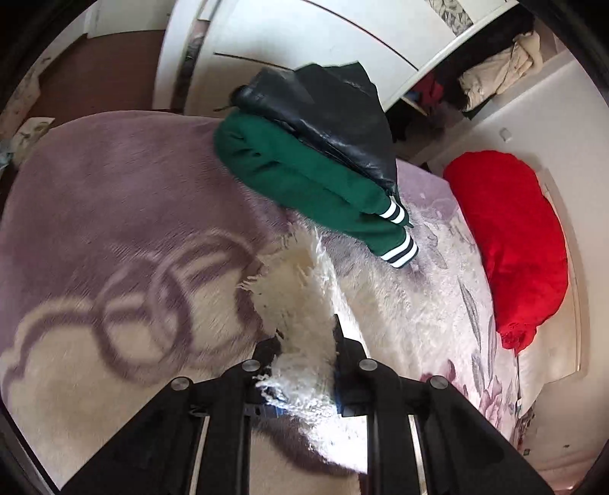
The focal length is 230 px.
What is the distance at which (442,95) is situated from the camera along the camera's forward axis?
1012mm

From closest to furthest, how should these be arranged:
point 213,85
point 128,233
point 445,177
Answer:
point 128,233 → point 213,85 → point 445,177

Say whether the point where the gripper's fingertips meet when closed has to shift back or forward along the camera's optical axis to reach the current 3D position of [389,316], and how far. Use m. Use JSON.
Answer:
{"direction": "forward", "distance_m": 0.157}

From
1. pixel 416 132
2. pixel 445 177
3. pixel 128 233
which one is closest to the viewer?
pixel 128 233

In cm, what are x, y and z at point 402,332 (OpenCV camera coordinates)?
(13.2, 10.1, 28.8)

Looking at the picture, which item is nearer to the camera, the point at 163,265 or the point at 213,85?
the point at 163,265

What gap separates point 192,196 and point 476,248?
2.594 ft

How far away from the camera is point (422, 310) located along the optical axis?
1.050ft

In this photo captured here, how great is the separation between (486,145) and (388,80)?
101.5cm

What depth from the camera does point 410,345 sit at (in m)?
0.286

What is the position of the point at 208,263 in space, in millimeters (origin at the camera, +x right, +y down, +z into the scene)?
(-84, 5, 190)

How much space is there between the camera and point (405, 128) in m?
1.401

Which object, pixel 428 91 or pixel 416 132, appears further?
pixel 416 132

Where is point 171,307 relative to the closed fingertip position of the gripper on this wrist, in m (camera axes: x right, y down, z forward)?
(-0.108, 0.005, 0.034)

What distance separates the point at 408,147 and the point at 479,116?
2.217 feet

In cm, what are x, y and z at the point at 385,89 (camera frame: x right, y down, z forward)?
(36.4, -76.0, 81.1)

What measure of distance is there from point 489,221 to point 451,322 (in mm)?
542

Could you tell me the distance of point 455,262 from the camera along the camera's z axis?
0.454 metres

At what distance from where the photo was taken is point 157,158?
193 millimetres

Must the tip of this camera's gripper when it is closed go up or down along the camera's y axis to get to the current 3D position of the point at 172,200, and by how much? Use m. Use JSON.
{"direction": "up", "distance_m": 0.088}

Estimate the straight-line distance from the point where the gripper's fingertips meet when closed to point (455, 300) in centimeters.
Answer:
40.6

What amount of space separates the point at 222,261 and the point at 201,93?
770 mm

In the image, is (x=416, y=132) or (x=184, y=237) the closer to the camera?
(x=184, y=237)

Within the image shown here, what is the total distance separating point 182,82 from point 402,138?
5.274ft

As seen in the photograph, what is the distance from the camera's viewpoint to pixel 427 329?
31.2cm

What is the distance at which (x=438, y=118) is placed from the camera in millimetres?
1224

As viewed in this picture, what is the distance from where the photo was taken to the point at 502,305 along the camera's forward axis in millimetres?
587
